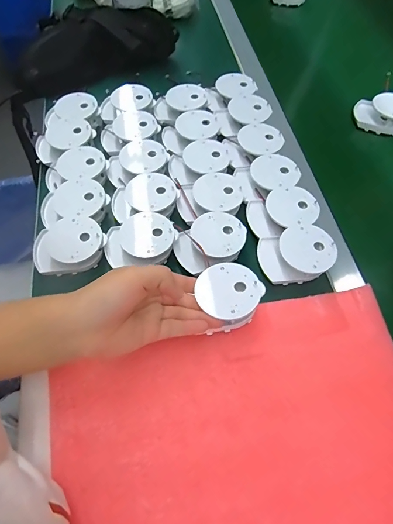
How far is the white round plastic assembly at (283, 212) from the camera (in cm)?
41.9
